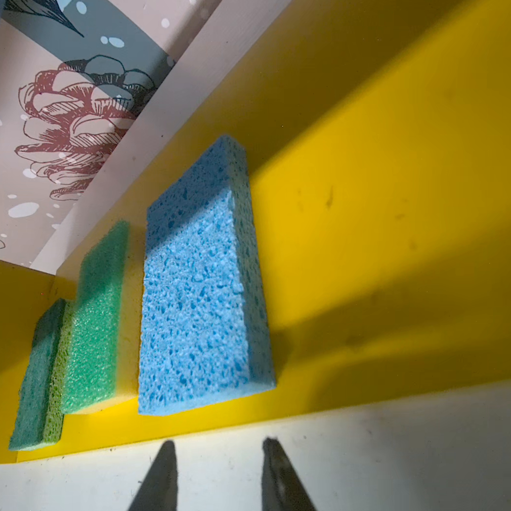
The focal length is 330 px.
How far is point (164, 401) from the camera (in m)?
0.146
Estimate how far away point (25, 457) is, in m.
0.311
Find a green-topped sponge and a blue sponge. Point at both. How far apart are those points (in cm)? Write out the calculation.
Green-topped sponge: at (102, 366), depth ≈ 19.4 cm
Blue sponge: at (206, 360), depth ≈ 13.4 cm
Difference in the image plane ≈ 6.7 cm
Depth difference = 19.4 − 13.4 = 6.0 cm
Distance = √(difference in the image plane² + depth difference²) = √(6.7² + 6.0²) = 9.0 cm
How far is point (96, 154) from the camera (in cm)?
47.6
